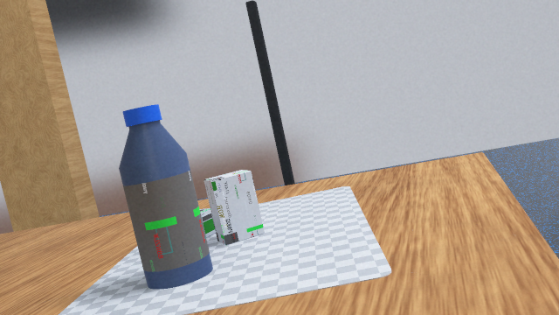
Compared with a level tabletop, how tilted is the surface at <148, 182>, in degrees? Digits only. 89
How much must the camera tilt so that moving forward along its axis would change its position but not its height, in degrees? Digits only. 5
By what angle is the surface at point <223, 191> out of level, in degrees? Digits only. 90
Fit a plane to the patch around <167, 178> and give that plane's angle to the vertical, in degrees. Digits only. 1
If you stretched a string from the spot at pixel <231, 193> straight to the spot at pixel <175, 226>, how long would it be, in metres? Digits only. 0.114
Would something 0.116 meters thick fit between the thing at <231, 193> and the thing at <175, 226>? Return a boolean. false
